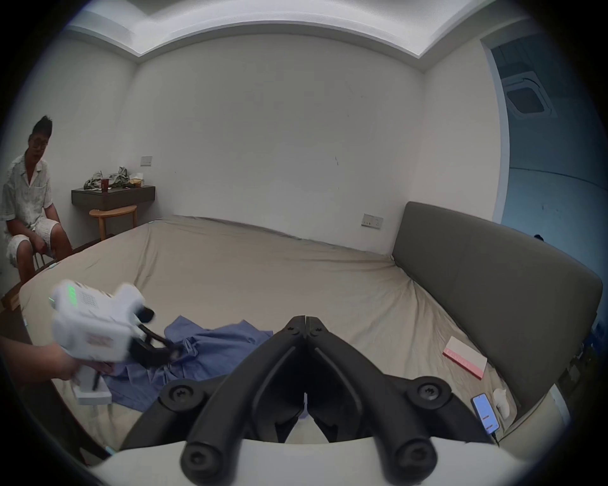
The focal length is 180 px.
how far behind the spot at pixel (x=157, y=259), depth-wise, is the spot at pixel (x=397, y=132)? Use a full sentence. Along the viewing axis, the spot at pixel (x=397, y=132) lies beyond the spot at pixel (x=157, y=259) by 0.51m.
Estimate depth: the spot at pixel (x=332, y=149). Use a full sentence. Looking through the camera, the spot at pixel (x=332, y=149) is about 1.24m away.
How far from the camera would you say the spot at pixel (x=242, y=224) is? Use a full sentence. From the lens, the spot at pixel (x=242, y=224) is about 1.41m away.
